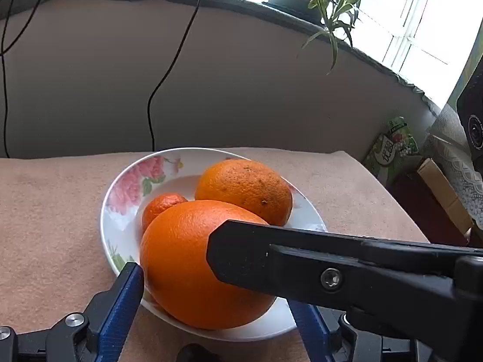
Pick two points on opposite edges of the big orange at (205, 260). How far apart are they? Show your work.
True size ≈ 5.8 cm
Edges: (198, 200), (213, 329)
Size in pixels = √((213 - 198)² + (329 - 200)²) = 130 px
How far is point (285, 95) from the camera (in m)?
0.480
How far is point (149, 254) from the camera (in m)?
0.113
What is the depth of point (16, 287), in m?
0.136
